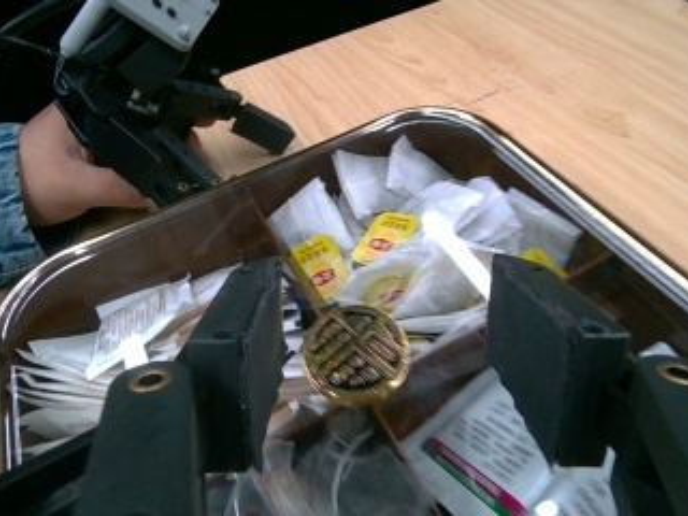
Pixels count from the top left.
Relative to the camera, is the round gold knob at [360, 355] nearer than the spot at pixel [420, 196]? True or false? True
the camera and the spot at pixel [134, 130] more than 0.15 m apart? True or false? True
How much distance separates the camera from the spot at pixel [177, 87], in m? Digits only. 0.274
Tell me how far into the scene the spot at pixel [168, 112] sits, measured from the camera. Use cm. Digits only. 27.5
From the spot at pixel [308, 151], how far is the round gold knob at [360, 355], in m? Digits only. 0.132
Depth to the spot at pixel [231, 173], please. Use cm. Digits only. 33.7
